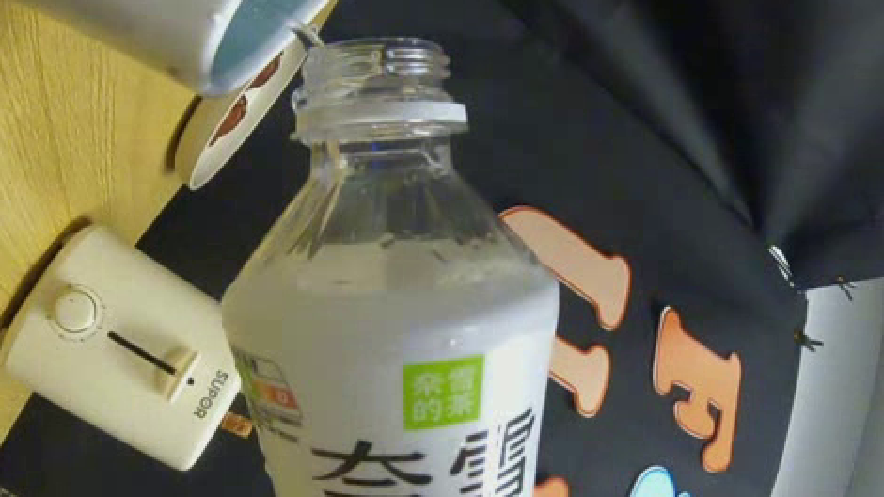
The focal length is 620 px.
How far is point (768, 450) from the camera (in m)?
1.23
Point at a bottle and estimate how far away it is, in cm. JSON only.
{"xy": [390, 305], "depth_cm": 8.2}
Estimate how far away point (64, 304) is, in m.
0.31
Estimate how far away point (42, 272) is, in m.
0.32
